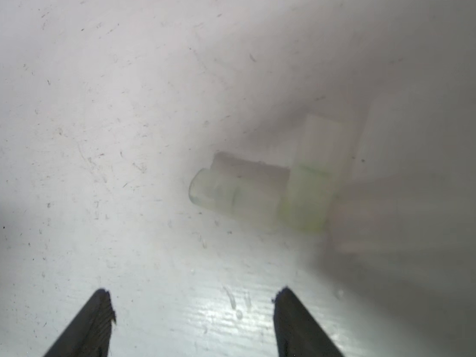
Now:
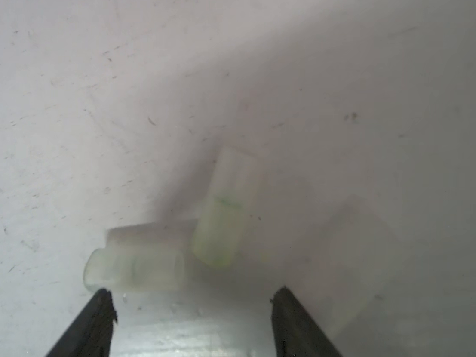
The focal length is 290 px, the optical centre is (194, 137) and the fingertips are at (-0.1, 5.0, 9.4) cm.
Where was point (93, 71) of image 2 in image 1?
[199, 11]
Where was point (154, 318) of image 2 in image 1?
[243, 243]
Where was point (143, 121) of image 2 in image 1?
[244, 57]
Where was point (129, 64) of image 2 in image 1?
[234, 1]
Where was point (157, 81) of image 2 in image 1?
[261, 17]
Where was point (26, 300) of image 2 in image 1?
[135, 211]
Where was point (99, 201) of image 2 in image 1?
[198, 133]
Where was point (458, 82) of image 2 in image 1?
out of view
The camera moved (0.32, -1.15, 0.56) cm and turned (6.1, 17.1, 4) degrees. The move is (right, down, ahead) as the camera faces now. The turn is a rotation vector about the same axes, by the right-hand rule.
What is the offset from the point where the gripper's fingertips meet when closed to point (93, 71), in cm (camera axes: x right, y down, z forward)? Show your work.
In image 1: (199, 11)
Lens distortion: small, but non-square pixels can throw off triangulation
Estimated depth ~ 12.3 cm
Right of the camera ~ -4.3 cm
Down from the camera ~ -2.6 cm
Offset = (right, down, depth) - fingertips = (-4.3, -2.6, 12.3) - (-0.1, 5.0, 9.4) = (-4.2, -7.6, 2.9) cm
Between the fingers? no
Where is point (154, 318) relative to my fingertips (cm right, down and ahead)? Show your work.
In image 1: (243, 243)
Lens distortion: small, but non-square pixels can throw off triangulation
Estimated depth ~ 11.3 cm
Right of the camera ~ -1.6 cm
Down from the camera ~ 6.6 cm
Offset = (right, down, depth) - fingertips = (-1.6, 6.6, 11.3) - (-0.1, 5.0, 9.4) = (-1.5, 1.6, 1.9) cm
Between the fingers? no
